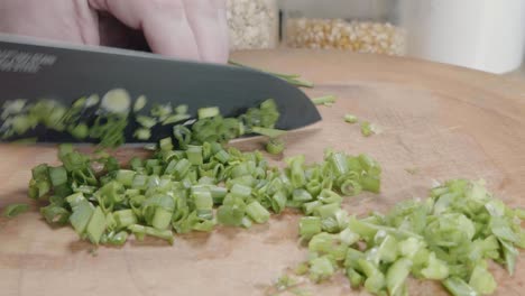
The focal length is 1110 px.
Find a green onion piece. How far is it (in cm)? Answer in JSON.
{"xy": [95, 225], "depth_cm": 42.7}
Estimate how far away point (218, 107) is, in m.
0.501
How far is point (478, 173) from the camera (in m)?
0.490
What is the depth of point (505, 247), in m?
0.413
